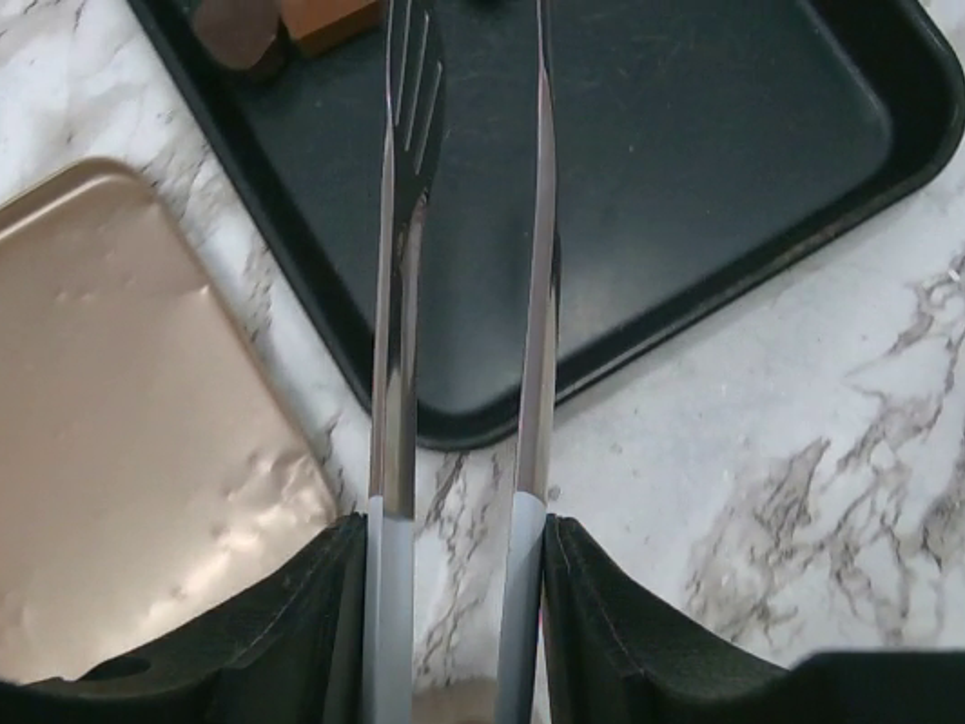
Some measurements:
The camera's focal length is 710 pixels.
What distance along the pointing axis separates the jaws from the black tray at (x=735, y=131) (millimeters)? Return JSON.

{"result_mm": 184}

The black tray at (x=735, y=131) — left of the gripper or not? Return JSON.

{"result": false}

